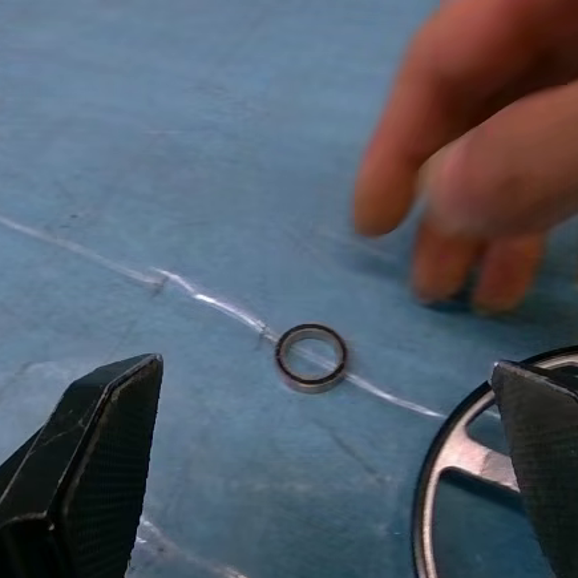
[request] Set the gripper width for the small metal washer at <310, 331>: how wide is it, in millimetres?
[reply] That'd be about 20 millimetres.
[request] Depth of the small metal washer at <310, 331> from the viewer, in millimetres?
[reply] Looks like 150 millimetres.
